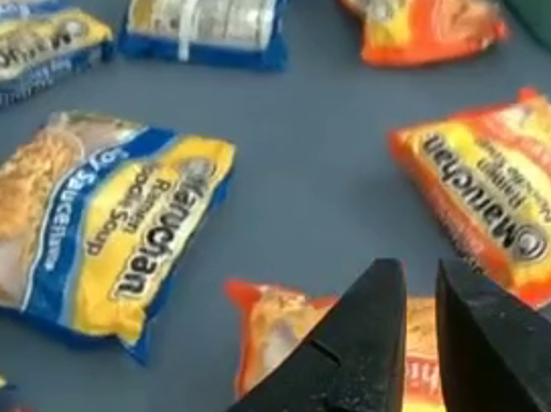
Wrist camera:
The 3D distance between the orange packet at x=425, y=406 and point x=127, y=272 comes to 14.0 cm.
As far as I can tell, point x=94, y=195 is 33.0 cm from the camera.
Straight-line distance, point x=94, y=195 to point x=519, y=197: 21.0 cm.
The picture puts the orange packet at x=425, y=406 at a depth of 24.1 cm.
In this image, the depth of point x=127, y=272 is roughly 30.1 cm.
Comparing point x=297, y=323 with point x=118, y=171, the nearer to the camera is point x=297, y=323.
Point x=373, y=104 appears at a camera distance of 43.6 cm.
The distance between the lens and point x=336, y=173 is 38.9 cm.
